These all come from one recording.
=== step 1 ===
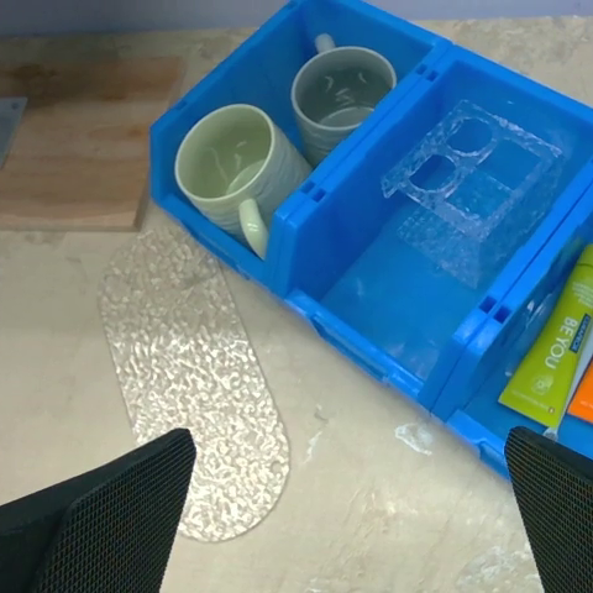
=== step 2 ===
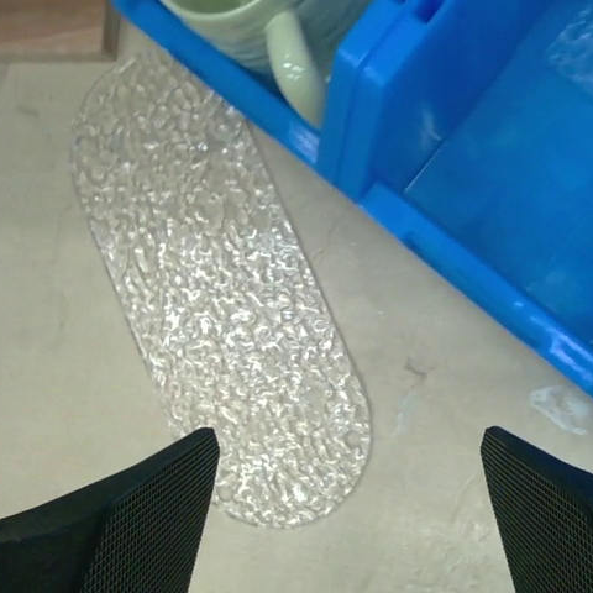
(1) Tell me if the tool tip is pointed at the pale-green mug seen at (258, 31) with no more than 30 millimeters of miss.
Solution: No.
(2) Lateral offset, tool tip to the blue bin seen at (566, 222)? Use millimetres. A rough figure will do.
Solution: Right by 110 millimeters.
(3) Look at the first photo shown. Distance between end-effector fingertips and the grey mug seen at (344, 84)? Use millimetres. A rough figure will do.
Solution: 405 millimeters.
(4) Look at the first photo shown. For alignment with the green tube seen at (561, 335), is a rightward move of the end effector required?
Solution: Yes.
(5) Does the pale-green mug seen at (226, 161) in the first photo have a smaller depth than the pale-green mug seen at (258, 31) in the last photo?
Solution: No.
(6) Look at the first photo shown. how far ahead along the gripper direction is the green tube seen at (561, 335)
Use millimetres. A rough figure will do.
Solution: 199 millimeters.
